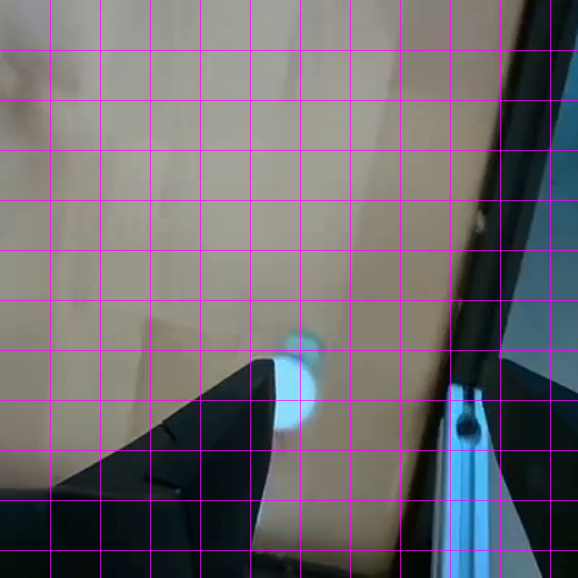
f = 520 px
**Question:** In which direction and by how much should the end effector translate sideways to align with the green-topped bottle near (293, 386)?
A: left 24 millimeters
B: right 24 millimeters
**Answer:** A

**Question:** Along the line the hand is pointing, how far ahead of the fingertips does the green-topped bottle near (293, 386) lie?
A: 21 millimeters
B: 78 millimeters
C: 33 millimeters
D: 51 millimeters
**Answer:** B

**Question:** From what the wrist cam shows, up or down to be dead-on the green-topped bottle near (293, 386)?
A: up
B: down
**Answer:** B

